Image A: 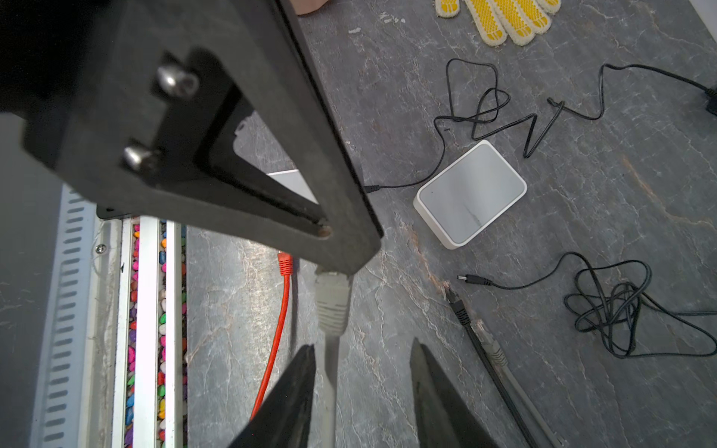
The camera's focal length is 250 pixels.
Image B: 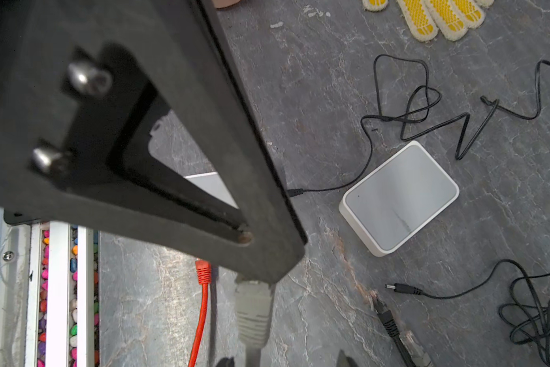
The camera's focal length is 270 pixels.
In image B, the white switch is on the right.
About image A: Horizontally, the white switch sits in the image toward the right.
